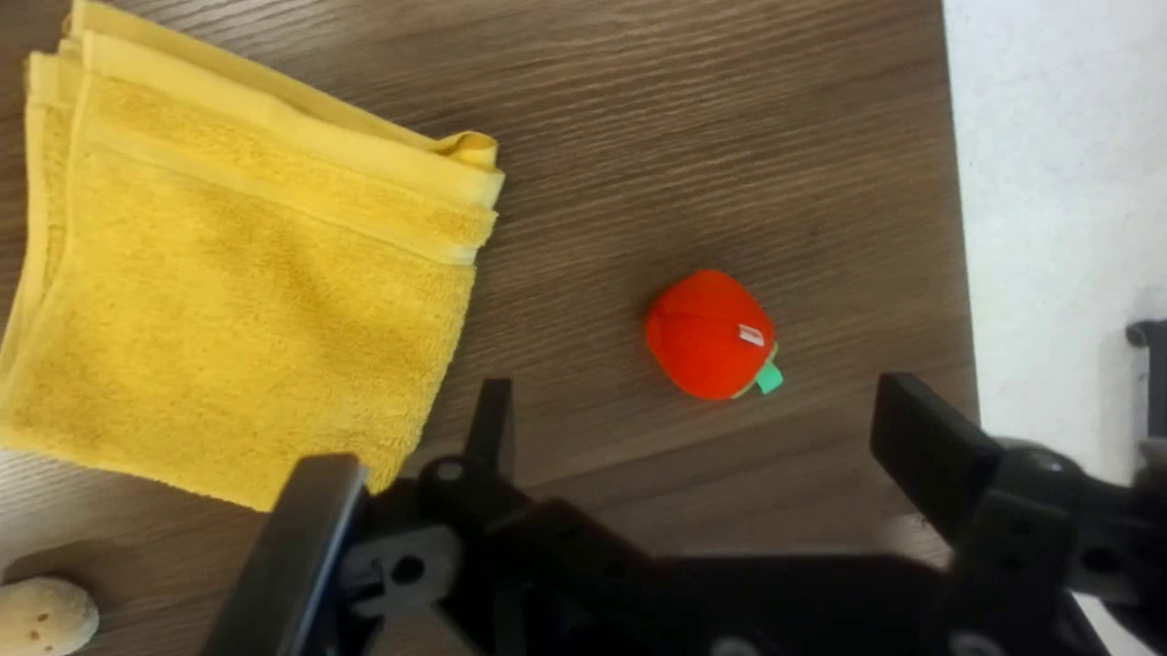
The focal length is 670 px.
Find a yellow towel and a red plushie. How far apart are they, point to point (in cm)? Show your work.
Yellow towel: pixel (247, 265), depth ≈ 27.1 cm
Red plushie: pixel (702, 338), depth ≈ 27.6 cm
Gap in the image plane ≈ 18.8 cm
Depth gap = 27.6 - 27.1 = 0.5 cm
Total distance = √(gap in the image plane² + depth gap²) = √(18.8² + 0.5²) = 18.8 cm
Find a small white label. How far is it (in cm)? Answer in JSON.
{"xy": [752, 334], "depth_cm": 27.2}
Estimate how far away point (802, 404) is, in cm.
32.9
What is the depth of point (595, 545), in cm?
9.0
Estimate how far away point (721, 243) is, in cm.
30.2
